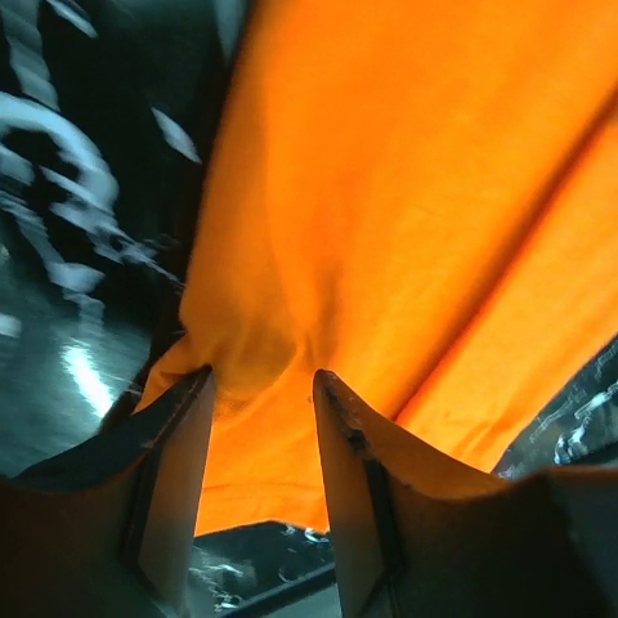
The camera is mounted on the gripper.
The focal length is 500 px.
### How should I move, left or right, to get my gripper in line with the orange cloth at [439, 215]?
right

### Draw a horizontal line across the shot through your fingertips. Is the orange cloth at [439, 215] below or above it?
above

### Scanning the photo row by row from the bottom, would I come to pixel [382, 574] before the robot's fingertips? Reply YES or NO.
YES

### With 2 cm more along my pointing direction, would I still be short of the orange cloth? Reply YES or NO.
YES

